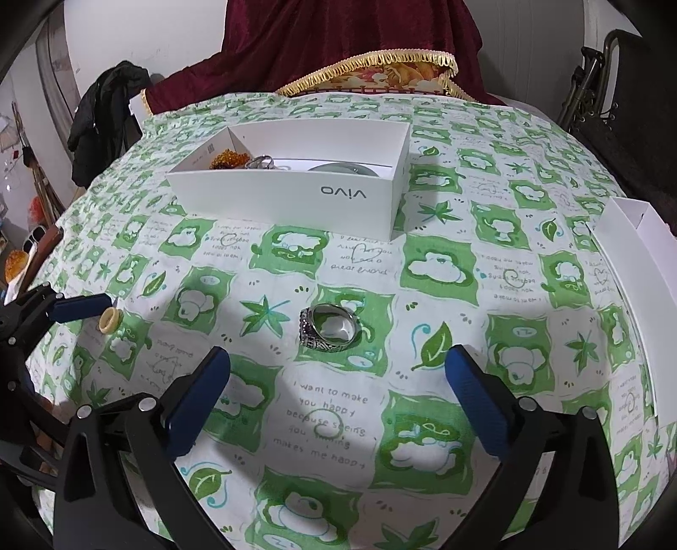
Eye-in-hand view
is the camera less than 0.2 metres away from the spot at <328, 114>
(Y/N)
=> N
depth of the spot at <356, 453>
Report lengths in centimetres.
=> around 8.8 centimetres
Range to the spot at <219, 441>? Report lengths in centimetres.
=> around 9.3 centimetres
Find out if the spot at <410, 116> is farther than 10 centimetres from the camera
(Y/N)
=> Y
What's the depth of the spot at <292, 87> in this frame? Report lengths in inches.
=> around 16.0 inches
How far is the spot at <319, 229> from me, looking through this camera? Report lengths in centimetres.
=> around 16.9 centimetres
